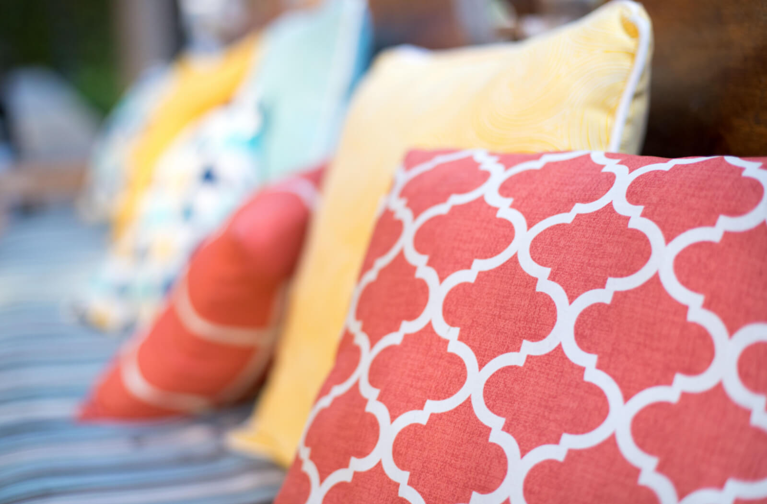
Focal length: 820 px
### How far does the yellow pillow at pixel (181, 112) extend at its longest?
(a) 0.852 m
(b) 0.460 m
(b)

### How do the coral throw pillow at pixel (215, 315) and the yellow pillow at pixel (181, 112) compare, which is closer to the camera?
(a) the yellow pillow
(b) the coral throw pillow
(b)

